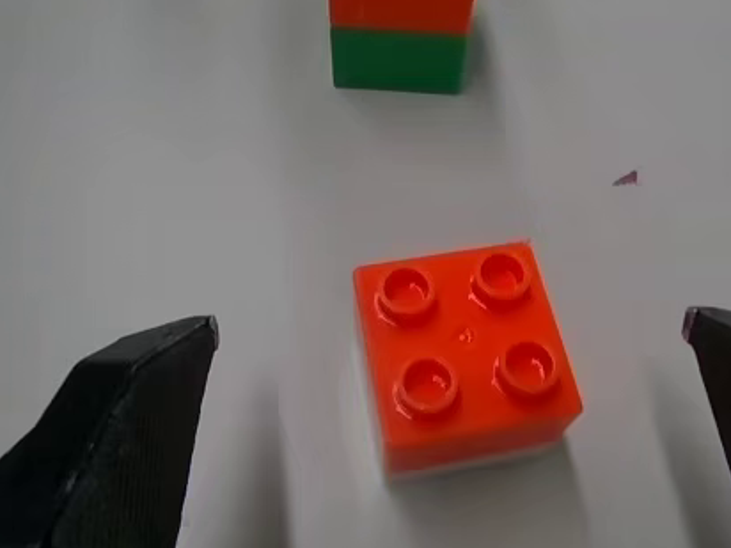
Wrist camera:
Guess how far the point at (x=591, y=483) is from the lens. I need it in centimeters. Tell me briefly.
The estimated depth of the point at (x=591, y=483) from the camera is 13.2 cm.
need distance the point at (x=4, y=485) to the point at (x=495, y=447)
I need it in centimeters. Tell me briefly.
As the crow flies, the point at (x=4, y=485) to the point at (x=495, y=447) is 7.5 cm.
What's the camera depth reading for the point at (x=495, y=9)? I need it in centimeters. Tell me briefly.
The point at (x=495, y=9) is at a depth of 19.5 cm.
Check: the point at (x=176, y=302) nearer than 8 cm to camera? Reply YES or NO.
NO
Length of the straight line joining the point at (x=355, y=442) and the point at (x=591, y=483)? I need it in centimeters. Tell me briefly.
The estimated distance from the point at (x=591, y=483) to the point at (x=355, y=442) is 4.6 cm.
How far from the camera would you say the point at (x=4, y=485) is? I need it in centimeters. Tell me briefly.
The distance between the lens and the point at (x=4, y=485) is 6.2 cm.
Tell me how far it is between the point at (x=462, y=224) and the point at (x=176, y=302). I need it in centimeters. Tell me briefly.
The distance of the point at (x=462, y=224) from the point at (x=176, y=302) is about 6.7 cm.
